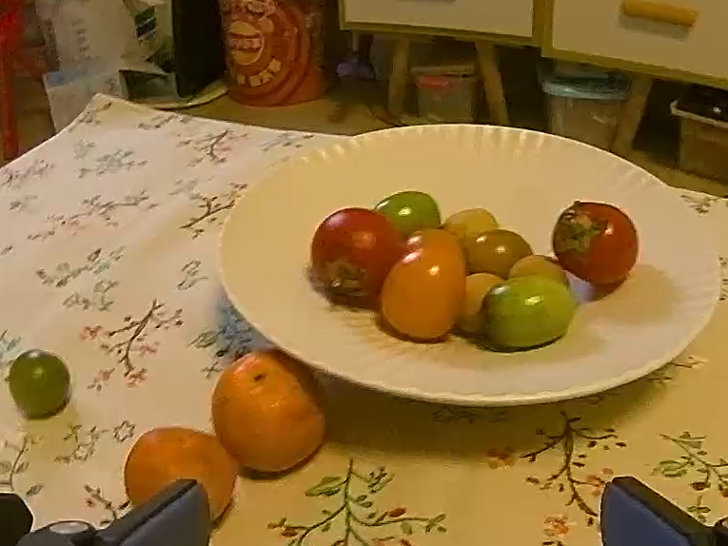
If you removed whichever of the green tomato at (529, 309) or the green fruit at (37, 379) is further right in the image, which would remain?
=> the green fruit
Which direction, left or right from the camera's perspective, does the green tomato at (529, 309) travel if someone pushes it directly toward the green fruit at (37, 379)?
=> left
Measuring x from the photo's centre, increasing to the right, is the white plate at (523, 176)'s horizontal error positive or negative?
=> positive
